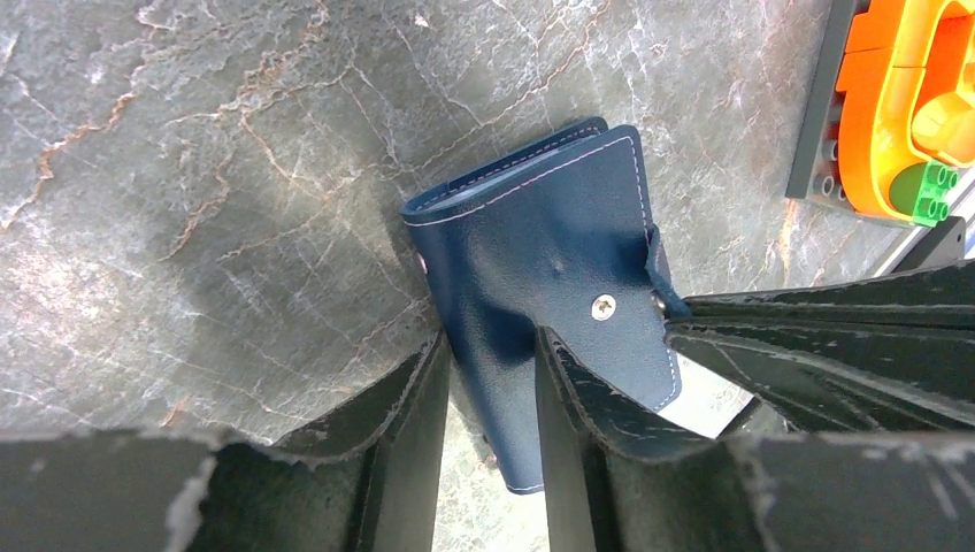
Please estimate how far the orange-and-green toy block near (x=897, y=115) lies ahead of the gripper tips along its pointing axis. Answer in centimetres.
around 11.0 cm
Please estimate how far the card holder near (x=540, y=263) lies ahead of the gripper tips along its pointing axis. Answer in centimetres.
around 1.3 cm
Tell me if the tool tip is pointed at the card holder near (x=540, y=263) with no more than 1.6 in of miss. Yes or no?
yes
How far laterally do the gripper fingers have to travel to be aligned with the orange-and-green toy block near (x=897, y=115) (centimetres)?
17.9 cm to the right
